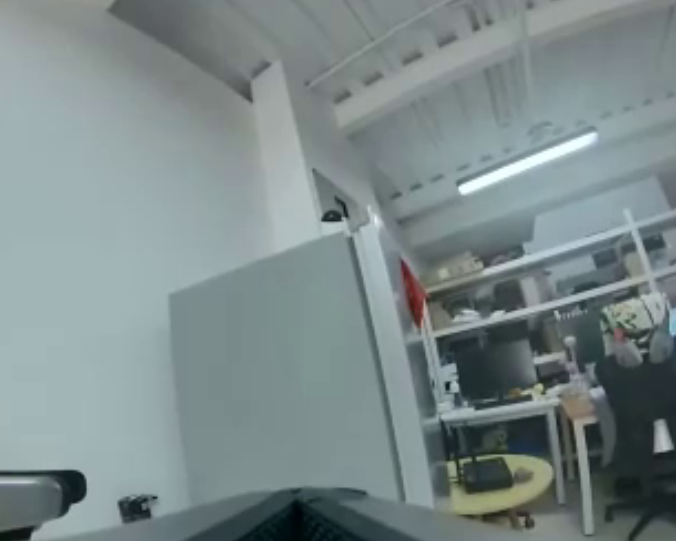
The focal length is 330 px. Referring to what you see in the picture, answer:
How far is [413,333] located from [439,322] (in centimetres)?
273.4

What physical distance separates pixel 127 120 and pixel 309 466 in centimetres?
119.8

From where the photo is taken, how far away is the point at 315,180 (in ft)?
5.14

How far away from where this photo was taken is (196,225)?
3.674 feet

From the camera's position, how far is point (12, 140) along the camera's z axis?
24.33 inches

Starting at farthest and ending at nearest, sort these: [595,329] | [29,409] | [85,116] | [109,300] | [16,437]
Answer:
[595,329] → [85,116] → [109,300] → [29,409] → [16,437]

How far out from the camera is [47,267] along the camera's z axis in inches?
24.71

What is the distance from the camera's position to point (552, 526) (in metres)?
1.57

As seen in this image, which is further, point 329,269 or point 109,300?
point 109,300

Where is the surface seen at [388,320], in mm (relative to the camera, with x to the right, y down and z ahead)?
(89, 85, 574)

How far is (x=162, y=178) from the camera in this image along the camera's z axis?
3.452 ft

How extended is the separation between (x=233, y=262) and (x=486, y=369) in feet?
7.66

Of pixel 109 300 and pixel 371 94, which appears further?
pixel 371 94

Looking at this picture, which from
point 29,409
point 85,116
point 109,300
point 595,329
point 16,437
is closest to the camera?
point 16,437

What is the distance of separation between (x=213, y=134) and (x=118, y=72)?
0.48m

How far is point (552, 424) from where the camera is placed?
204.9 cm

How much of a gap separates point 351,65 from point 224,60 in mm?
765

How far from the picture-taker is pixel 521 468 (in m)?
1.06

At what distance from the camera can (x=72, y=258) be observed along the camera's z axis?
689 mm

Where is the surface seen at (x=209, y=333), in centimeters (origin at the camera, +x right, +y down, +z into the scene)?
(-29.5, 14.2, 72.1)

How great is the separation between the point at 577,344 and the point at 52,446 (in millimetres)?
2871

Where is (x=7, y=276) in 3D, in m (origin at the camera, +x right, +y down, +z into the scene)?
(-0.721, -0.014, 0.536)

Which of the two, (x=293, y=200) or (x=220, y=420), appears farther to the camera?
(x=293, y=200)
